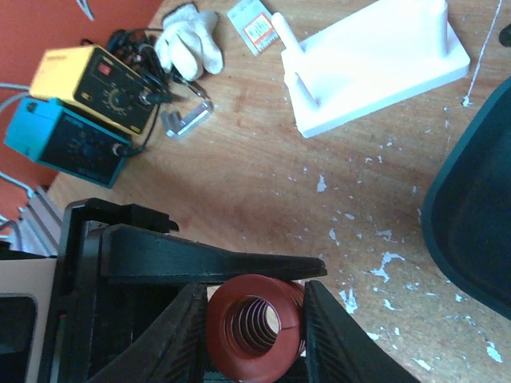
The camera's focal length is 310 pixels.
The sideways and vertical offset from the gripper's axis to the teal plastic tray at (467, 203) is 16 cm to the right and 4 cm down.
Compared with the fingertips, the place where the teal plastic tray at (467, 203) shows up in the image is higher.
